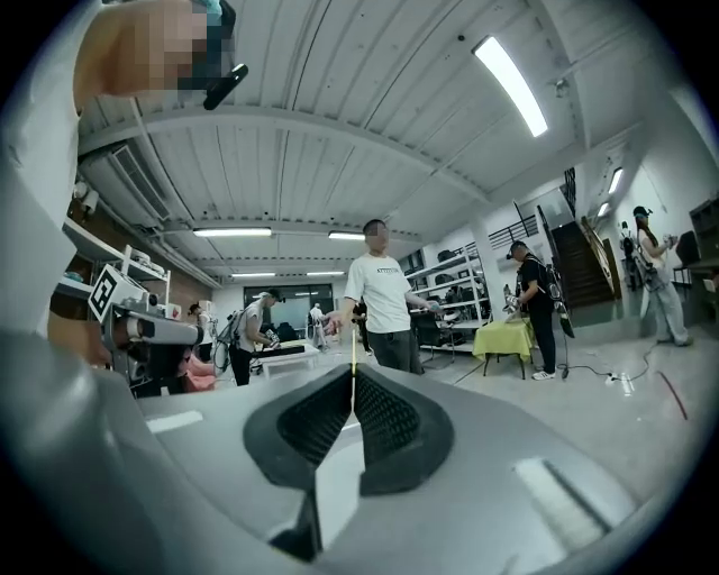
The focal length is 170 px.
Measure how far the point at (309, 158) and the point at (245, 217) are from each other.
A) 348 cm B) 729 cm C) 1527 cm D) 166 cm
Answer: D
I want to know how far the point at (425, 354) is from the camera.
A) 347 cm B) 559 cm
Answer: A
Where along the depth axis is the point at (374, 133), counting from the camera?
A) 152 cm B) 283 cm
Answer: A
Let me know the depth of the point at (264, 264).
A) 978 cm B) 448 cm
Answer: B
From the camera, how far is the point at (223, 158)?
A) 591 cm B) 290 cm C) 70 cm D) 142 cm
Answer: D
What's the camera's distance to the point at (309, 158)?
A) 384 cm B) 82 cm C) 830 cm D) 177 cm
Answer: D
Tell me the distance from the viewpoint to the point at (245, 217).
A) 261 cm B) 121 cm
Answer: A
